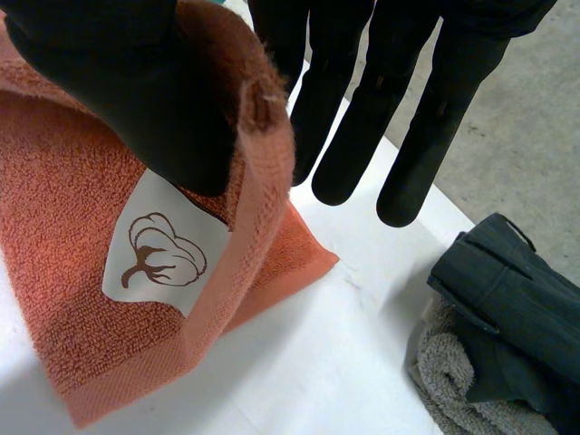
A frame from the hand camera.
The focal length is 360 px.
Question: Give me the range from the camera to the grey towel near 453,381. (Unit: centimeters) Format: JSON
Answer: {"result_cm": 25.6}

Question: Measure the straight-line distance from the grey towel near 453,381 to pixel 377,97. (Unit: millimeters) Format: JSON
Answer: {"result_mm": 225}

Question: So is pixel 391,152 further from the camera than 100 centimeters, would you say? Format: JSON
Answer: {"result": false}

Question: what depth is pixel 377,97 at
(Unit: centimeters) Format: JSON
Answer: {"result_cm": 12.7}

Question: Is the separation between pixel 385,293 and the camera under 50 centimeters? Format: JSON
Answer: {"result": true}

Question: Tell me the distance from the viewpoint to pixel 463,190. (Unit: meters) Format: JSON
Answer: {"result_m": 0.598}

